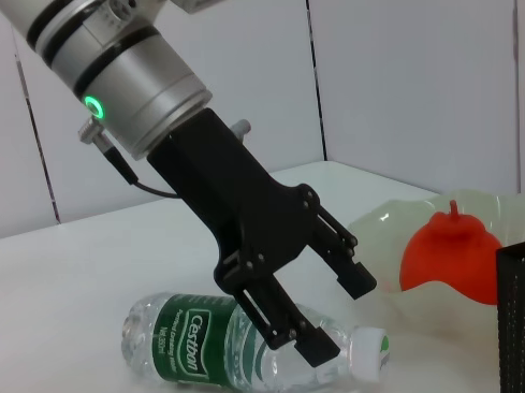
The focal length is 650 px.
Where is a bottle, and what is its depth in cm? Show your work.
Pixel: (185, 339)
Opposite edges: (122, 330), (385, 364)
Apparent size = sqrt((385 - 122)^2 + (364 - 330)^2) = 265 px
Actual size ≈ 18.0 cm
Distance = focal length * actual size / apparent size = 650 * 18.0 / 265 = 44.2 cm
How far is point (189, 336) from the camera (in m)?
0.419
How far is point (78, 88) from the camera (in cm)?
31.8
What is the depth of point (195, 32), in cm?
89.0
